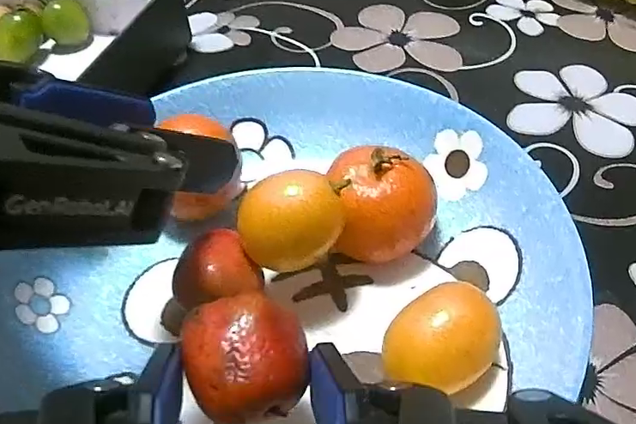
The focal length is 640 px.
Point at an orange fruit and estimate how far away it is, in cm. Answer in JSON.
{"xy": [391, 191], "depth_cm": 20.4}
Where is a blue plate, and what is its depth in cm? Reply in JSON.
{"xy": [48, 319], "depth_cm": 22.1}
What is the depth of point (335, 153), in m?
0.26
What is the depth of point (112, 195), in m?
0.14
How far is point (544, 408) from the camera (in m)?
0.08
